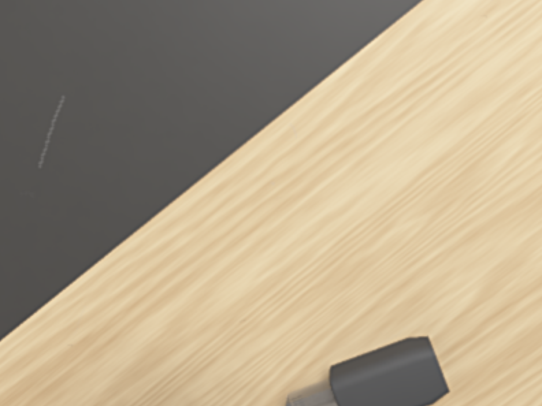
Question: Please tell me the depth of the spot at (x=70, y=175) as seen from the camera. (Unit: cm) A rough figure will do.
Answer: Its depth is about 18 cm.

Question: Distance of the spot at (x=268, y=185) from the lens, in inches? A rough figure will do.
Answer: That's 7 in.

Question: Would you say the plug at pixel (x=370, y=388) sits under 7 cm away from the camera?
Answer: no

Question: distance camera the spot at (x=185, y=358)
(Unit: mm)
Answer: 182 mm, roughly.

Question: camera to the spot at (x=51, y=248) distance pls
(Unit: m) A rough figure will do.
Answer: The camera is 0.18 m from the spot at (x=51, y=248).

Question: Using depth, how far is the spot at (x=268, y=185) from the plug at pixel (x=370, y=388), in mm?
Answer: approx 66 mm

